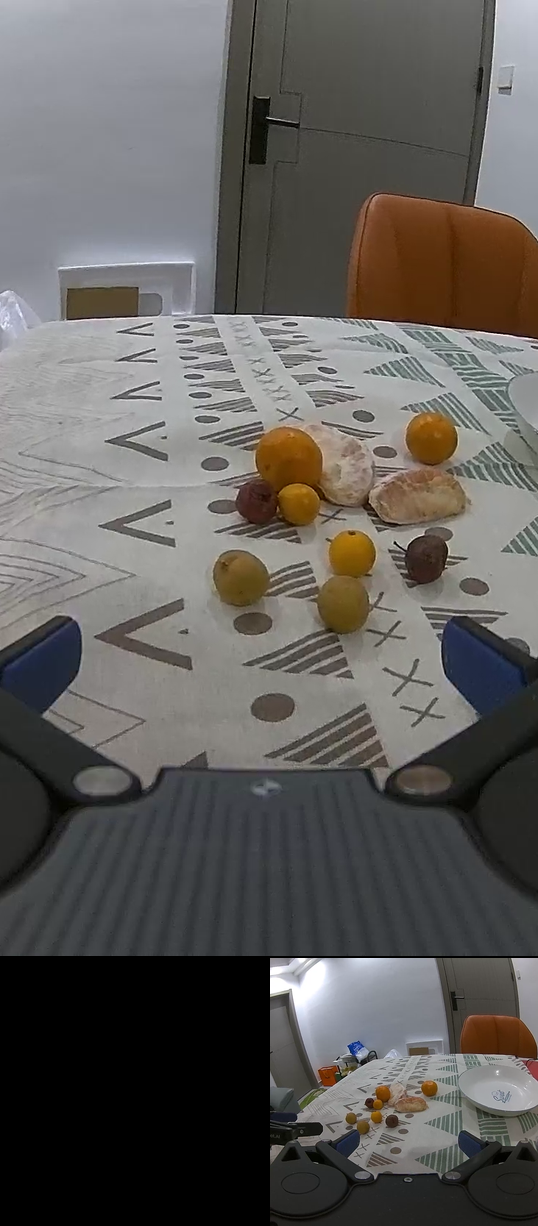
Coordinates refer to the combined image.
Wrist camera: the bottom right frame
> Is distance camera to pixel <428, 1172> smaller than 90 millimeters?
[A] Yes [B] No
B
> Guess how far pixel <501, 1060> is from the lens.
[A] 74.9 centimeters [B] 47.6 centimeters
B
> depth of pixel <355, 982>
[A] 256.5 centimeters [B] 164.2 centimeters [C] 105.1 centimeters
B
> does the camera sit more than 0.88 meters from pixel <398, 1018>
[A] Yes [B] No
A
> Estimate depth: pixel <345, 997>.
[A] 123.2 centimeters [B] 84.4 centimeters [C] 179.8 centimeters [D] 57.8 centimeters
C
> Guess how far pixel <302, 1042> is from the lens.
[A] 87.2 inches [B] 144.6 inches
A
